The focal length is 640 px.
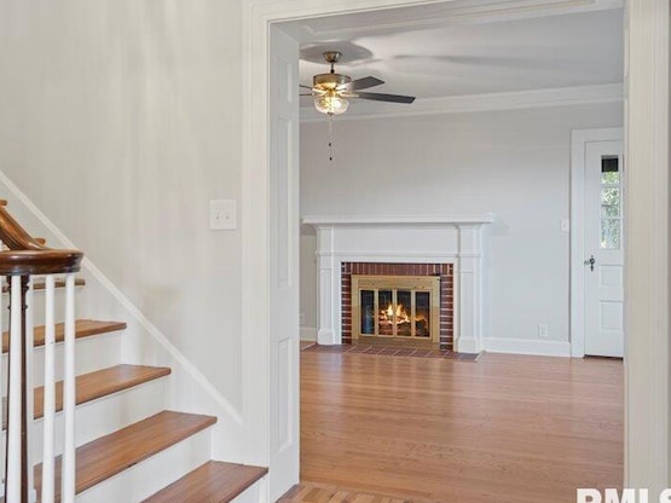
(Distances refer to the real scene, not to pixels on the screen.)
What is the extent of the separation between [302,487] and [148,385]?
32.5 inches

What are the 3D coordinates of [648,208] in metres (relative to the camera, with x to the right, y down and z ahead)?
(1.07, -0.15, 2.17)

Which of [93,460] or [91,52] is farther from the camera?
[91,52]

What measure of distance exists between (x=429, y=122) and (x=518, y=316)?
214cm

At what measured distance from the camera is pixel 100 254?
2.97 meters

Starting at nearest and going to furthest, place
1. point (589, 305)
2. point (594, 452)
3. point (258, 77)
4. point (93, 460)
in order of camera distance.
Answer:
1. point (93, 460)
2. point (258, 77)
3. point (594, 452)
4. point (589, 305)

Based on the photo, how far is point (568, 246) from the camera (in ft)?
19.9

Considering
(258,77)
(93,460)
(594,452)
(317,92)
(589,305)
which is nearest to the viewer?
(93,460)

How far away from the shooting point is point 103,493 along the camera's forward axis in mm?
2122

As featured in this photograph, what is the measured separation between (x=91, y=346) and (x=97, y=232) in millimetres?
548

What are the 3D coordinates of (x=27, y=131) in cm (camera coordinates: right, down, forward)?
(-149, -58, 309)

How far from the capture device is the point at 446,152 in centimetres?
647

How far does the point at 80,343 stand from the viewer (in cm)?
268

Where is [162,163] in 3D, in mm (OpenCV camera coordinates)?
(-764, -387, 2816)

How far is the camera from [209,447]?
2745mm

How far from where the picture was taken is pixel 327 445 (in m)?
3.44

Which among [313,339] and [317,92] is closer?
[317,92]

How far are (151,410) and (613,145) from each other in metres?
4.92

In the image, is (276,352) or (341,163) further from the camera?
(341,163)

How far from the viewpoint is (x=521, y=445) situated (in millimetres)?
3470

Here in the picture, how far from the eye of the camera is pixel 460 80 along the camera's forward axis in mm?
5695

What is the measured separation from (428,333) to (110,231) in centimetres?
415

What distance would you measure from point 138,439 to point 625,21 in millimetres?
2391
